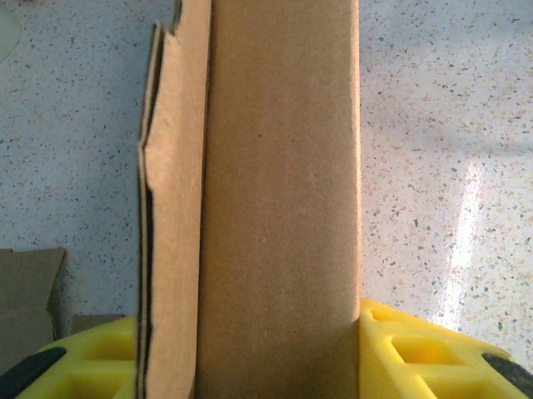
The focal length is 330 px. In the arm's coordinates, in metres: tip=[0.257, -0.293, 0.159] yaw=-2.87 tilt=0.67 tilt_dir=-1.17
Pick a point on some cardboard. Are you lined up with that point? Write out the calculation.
Cardboard: at (272, 301)
Where the gripper would land if lowered straight down: (270, 317)
Offset right in the picture ~ 0.002 m
Offset up in the picture ~ 0.008 m
Picture right, in the arm's axes = (cos(yaw), sin(yaw)) = (cos(-2.87), sin(-2.87)) = (-0.963, -0.268)
Picture up, in the arm's axes = (-sin(yaw), cos(yaw)) = (0.268, -0.963)
Move = offset right * picture right + offset up * picture up = 0.002 * (-0.963, -0.268) + 0.008 * (0.268, -0.963) = (0.000, -0.008) m
Goal = tip + move = (0.257, -0.293) + (0.000, -0.008) = (0.257, -0.301) m
Distance to move = sqrt(0.000**2 + (-0.008)**2) = 0.008 m
Lined up (within 0.02 m)? 0.008 < 0.02, so yes
